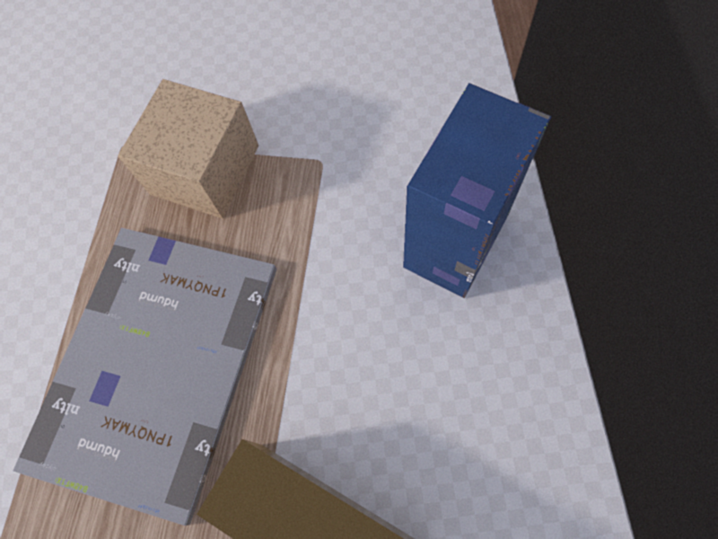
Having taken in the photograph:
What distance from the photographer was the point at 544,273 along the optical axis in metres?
0.53

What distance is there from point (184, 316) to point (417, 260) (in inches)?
8.54

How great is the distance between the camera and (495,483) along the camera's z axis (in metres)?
0.47

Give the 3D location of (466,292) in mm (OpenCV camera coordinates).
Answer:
(95, 20, 510)

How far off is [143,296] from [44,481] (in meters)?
0.17

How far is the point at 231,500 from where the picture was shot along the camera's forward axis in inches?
16.29

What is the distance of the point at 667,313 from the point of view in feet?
2.98

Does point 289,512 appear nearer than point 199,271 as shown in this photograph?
Yes

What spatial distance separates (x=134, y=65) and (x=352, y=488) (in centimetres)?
50.4

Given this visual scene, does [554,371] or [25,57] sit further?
[25,57]

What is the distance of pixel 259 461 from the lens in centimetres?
42.2

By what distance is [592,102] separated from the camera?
107.4cm

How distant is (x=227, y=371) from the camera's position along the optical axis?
0.50 meters

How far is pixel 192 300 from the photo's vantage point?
0.53 meters

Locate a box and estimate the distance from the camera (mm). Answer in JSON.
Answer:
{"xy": [468, 186], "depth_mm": 388}

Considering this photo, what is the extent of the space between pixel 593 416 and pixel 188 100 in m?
0.45

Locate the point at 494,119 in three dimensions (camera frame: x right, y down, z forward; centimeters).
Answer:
(9.6, -10.5, 40.5)

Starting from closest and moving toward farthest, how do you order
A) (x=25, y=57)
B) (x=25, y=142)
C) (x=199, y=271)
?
(x=199, y=271) < (x=25, y=142) < (x=25, y=57)
